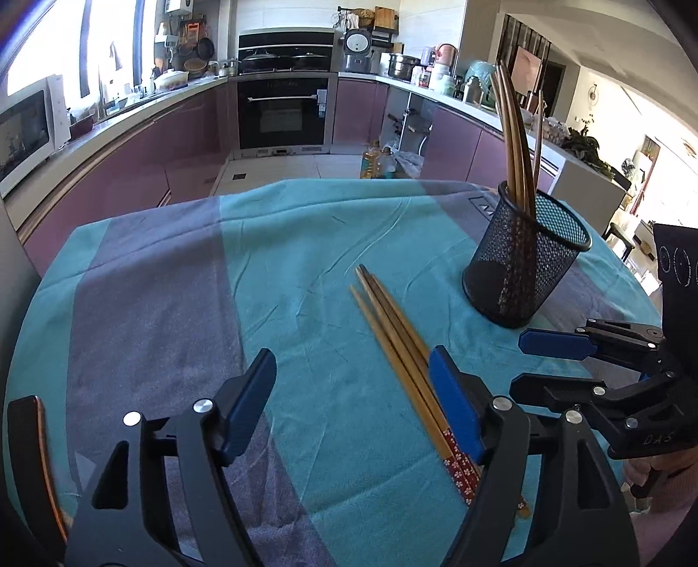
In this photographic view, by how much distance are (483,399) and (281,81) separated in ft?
7.771

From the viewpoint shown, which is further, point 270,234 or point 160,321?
point 270,234

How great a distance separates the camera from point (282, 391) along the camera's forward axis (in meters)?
0.148

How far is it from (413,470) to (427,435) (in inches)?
0.92

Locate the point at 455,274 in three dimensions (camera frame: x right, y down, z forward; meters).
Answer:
(0.095, -0.008, 0.233)

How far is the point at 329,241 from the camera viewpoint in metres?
0.243

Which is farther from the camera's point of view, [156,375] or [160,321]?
[160,321]

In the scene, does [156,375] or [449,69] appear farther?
[449,69]

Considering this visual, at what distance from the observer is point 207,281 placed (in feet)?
0.639

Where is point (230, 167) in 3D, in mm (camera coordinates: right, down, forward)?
(-1010, -971, 1936)

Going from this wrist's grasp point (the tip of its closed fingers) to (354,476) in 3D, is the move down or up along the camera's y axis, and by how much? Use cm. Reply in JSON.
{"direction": "down", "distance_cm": 6.8}

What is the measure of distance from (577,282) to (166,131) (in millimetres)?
1252

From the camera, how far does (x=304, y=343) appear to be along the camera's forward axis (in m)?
0.172

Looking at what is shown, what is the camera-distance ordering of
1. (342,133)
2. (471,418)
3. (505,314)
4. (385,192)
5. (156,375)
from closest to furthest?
1. (471,418)
2. (156,375)
3. (505,314)
4. (385,192)
5. (342,133)

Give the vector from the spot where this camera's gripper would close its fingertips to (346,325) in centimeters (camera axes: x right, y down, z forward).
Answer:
(-0.3, -0.5, 5.5)

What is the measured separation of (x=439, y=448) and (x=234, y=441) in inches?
4.68

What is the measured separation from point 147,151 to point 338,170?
1570 millimetres

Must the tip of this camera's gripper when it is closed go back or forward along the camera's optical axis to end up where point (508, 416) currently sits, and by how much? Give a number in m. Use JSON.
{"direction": "back", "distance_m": 0.066}

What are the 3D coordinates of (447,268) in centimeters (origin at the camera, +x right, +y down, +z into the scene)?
(9.0, -1.4, 23.8)

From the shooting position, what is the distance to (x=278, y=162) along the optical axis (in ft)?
6.710

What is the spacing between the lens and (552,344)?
0.150m

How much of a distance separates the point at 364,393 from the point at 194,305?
13.9 centimetres

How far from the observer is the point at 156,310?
0.553 feet

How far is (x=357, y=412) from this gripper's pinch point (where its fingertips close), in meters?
0.043

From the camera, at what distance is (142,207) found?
0.619 m

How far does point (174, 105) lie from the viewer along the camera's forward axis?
747 millimetres

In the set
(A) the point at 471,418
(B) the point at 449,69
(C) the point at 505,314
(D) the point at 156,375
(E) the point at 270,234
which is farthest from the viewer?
(B) the point at 449,69
